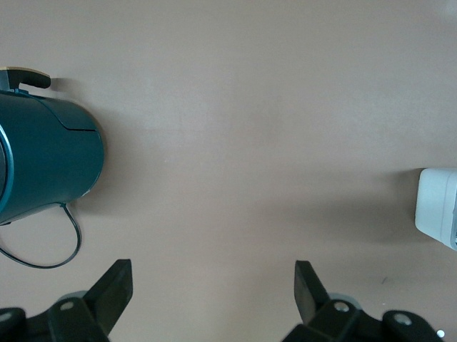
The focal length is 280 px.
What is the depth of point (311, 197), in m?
0.61
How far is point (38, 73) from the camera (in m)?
0.55
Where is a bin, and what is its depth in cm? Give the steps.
Position in the image: (437, 214)
Opposite edges: (435, 168), (435, 239)
Size in the image = 239 - 168 = 71 px
Real size ~ 14.2 cm
Depth = focal length * real size / size in the image = 280 * 14.2 / 71 = 56.0 cm
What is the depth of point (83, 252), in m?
0.65
